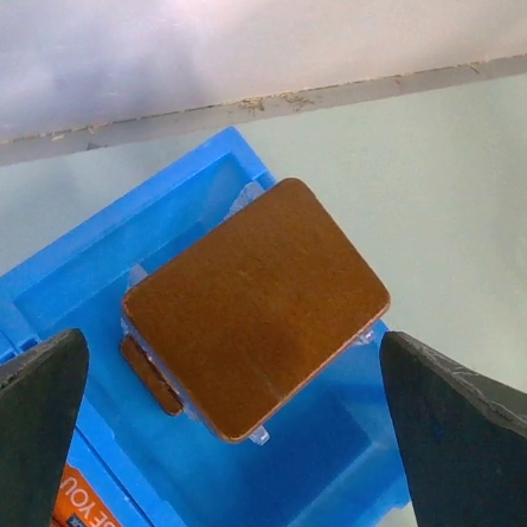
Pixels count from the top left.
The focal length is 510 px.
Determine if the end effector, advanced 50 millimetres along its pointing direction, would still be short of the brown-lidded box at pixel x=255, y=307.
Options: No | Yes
No
